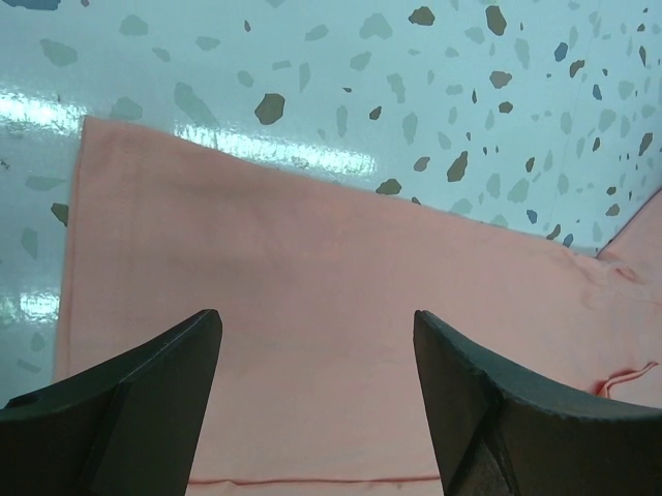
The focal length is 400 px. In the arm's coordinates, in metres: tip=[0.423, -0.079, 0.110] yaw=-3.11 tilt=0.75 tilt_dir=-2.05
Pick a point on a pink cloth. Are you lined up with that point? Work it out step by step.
Pink cloth: pixel (311, 259)
Where the gripper would land if it went straight down: (252, 261)
Gap right in the image ≈ 0.037 m
Gap up in the image ≈ -0.002 m
Image right, in the arm's axes = (cos(yaw), sin(yaw)) = (cos(-3.11), sin(-3.11)) = (-1.000, -0.032)
Image up, in the arm's axes = (-sin(yaw), cos(yaw)) = (0.032, -1.000)
Move = gap right × image right + gap up × image up = 0.037 × (-1.000, -0.032) + (-0.002) × (0.032, -1.000) = (-0.037, 0.001) m
Goal = tip + move = (0.423, -0.079) + (-0.037, 0.001) = (0.386, -0.078) m
Length of the move = √((-0.037)² + 0.001²) = 0.037 m
Lined up (within 0.02 m)? 0.037 ≥ 0.02, so no
